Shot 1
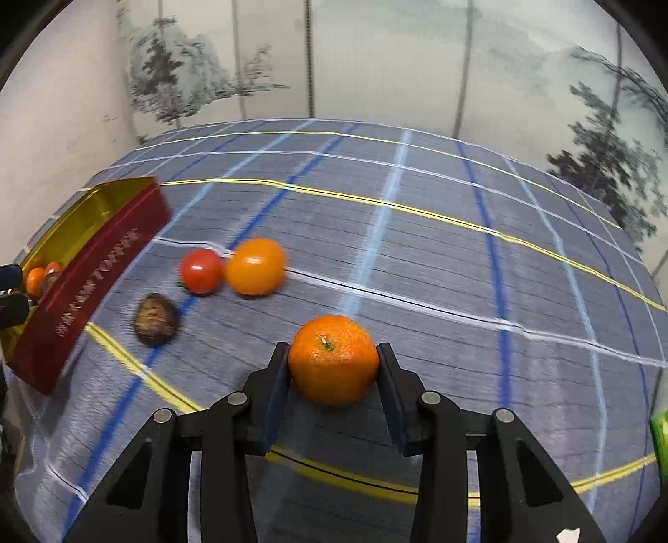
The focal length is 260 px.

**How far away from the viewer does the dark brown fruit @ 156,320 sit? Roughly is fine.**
approx. 5 inches

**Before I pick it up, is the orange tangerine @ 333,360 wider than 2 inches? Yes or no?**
no

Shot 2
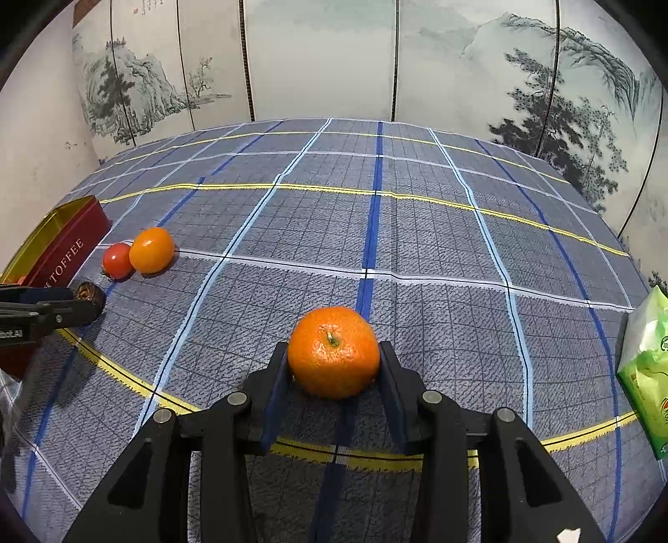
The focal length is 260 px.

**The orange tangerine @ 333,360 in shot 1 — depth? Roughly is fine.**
approx. 4 inches

